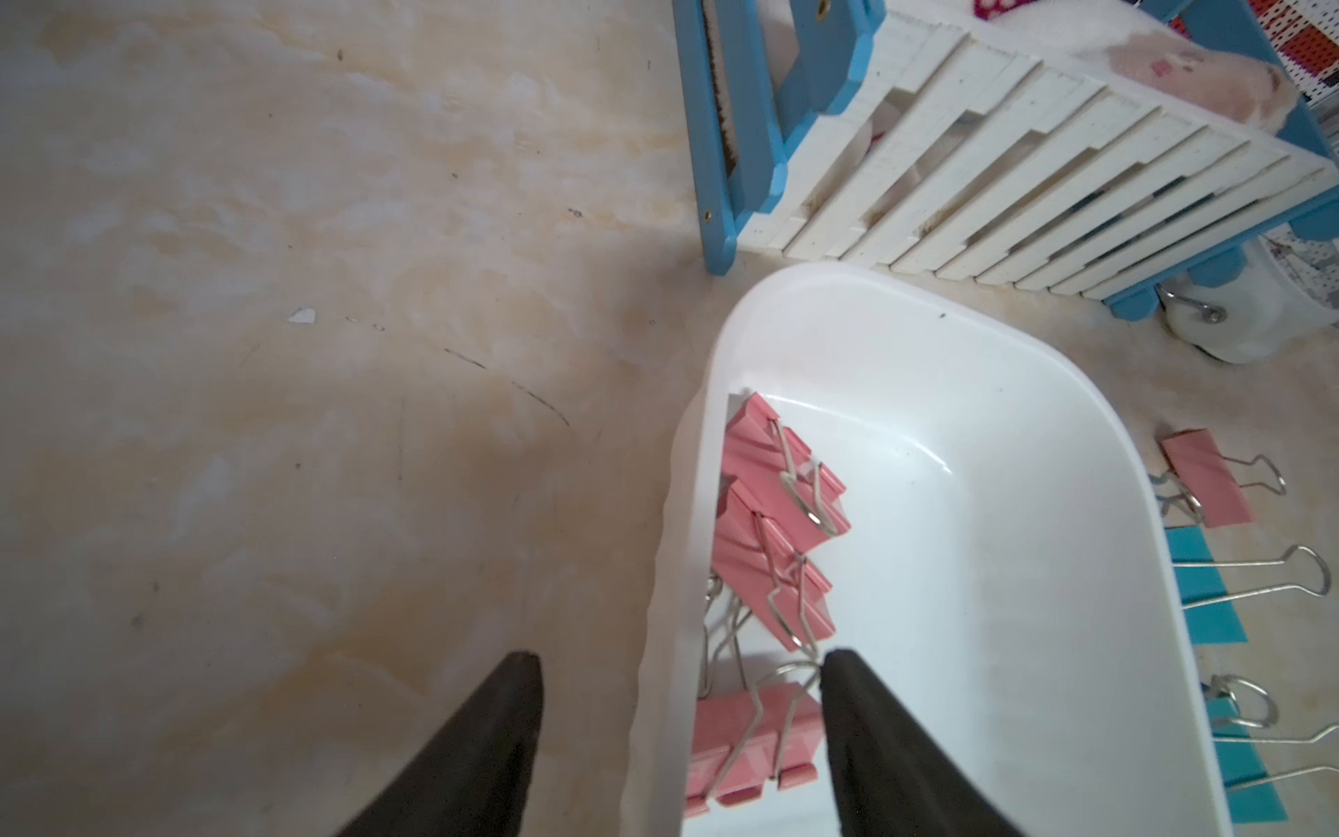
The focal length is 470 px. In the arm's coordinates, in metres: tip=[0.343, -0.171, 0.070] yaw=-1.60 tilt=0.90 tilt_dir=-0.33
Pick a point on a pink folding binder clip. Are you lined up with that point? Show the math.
Pink folding binder clip: at (727, 777)
Spot straight below the gripper: (673, 679)
Error right in the image ~ 0.034 m
Error up in the image ~ -0.030 m
Image right, in the arm's axes = (cos(yaw), sin(yaw)) = (cos(-1.60), sin(-1.60)) = (-0.029, -1.000)
Image up, in the arm's axes = (-sin(yaw), cos(yaw)) = (1.000, -0.029)
Move = error right * image right + error up * image up = 0.034 * (-0.029, -1.000) + (-0.030) * (1.000, -0.029) = (-0.031, -0.033) m
New position = tip + move = (0.343, -0.171) + (-0.031, -0.033) = (0.312, -0.204) m
Distance to move = sqrt((-0.031)**2 + (-0.033)**2) = 0.045 m
Lined up (within 0.02 m)? 0.045 >= 0.02, so no
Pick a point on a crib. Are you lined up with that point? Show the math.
Crib: at (1137, 190)
Spot straight below the gripper: (673, 679)
Error right in the image ~ 0.209 m
Error up in the image ~ 0.172 m
Image right, in the arm's axes = (cos(yaw), sin(yaw)) = (cos(-1.60), sin(-1.60)) = (-0.029, -1.000)
Image up, in the arm's axes = (-sin(yaw), cos(yaw)) = (1.000, -0.029)
Move = error right * image right + error up * image up = 0.209 * (-0.029, -1.000) + 0.172 * (1.000, -0.029) = (0.166, -0.214) m
New position = tip + move = (0.343, -0.171) + (0.166, -0.214) = (0.509, -0.385) m
Distance to move = sqrt(0.166**2 + (-0.214)**2) = 0.271 m
Lined up (within 0.02 m)? 0.271 >= 0.02, so no
